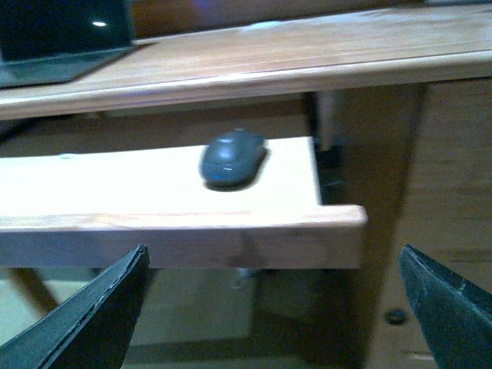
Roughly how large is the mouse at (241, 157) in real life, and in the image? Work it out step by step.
Actual size: about 6.6 cm
Edge pixels: (201, 157), (264, 157)
Size in the image = 264 - 201 = 63 px
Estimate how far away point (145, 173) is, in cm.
34.6
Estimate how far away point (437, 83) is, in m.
0.328
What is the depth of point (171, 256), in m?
0.247
